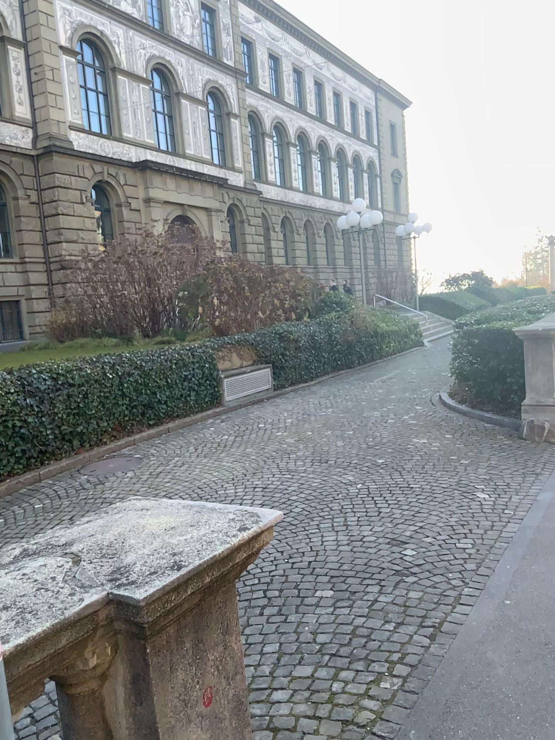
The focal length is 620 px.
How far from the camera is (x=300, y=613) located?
11.3 ft

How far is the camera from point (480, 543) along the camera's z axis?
4156mm

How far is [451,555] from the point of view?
402 cm

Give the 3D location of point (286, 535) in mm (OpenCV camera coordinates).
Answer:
(76, 1329, 4742)

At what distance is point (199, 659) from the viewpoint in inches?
56.3

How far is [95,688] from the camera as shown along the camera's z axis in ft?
4.33

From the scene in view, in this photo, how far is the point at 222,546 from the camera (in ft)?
4.53

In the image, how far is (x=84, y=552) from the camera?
1327 millimetres

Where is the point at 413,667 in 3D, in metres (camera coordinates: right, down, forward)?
(0.62, 1.37, 2.77)

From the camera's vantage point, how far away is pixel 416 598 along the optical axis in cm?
345

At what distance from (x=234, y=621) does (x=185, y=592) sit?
0.29 metres

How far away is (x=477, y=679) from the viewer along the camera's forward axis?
8.70 feet

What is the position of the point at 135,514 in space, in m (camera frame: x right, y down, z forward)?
(-0.36, 0.39, 1.58)

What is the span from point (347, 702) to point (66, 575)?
1.79 m
